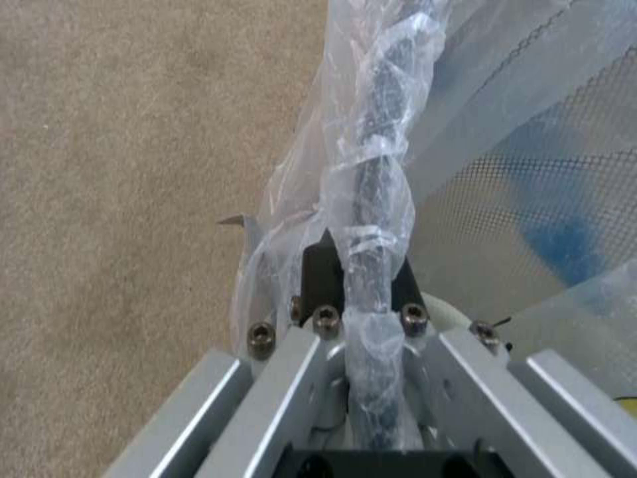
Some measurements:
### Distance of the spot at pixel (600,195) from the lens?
183 mm.

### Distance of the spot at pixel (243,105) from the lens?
422 mm.

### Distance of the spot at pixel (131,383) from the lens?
318 mm.

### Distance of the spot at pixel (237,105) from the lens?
420 mm.

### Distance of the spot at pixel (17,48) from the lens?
376 mm.

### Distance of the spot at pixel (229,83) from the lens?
425 mm.

